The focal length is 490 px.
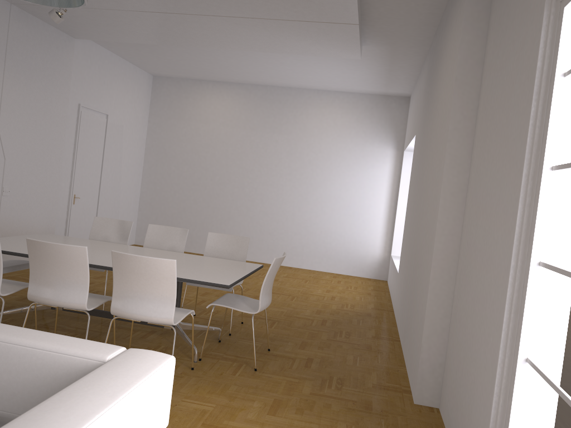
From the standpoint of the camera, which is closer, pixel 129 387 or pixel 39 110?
pixel 129 387

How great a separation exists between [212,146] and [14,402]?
335 inches

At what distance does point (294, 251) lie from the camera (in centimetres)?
969

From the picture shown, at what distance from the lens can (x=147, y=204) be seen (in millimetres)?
10212

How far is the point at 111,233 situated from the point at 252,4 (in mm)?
2930

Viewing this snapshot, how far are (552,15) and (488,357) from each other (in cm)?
166

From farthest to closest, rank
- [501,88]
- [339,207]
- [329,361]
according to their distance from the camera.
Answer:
[339,207] → [329,361] → [501,88]

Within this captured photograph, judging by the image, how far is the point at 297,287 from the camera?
25.2 ft

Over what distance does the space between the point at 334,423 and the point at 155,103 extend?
8320 mm

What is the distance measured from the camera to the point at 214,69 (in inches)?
351

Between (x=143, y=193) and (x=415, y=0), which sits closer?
(x=415, y=0)

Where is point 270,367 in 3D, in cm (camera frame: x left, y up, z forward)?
(12, -137, 412)

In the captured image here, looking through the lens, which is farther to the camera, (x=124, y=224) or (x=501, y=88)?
(x=124, y=224)

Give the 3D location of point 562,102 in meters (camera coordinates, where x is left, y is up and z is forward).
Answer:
(-1.16, 0.42, 2.07)

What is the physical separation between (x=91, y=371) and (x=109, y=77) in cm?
792

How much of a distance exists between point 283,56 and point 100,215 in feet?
14.1

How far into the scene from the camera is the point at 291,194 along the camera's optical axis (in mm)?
9701

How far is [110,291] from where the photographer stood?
6.06 meters

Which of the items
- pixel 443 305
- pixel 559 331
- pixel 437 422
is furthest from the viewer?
pixel 443 305

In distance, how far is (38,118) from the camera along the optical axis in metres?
6.68

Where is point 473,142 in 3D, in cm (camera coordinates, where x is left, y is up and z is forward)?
(-137, 44, 361)

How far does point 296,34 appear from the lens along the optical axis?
583 centimetres

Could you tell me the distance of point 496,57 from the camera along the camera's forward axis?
3217mm
